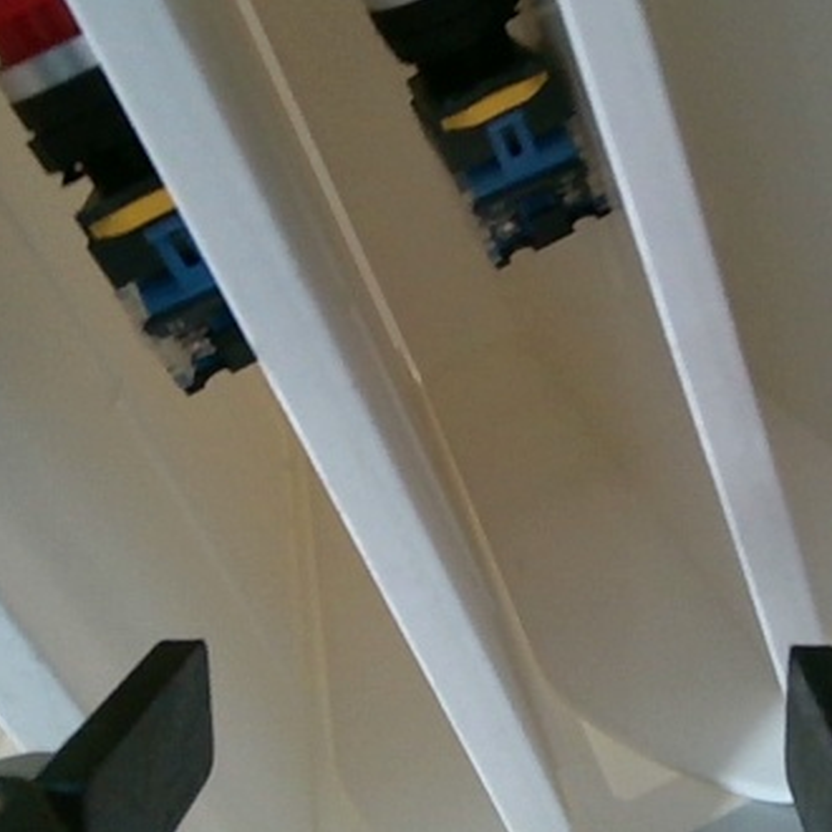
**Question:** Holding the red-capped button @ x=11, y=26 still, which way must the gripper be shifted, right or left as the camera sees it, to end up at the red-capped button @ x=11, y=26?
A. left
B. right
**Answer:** A. left

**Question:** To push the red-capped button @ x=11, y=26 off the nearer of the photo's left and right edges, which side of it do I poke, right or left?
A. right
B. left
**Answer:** A. right

